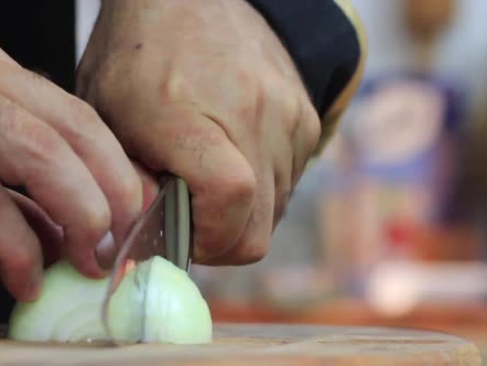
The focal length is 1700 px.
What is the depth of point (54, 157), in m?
0.66
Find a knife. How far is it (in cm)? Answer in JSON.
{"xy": [155, 237], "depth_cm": 71.2}
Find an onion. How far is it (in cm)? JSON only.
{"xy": [131, 308], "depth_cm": 66.3}
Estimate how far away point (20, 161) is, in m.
0.66
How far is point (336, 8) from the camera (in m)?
0.88
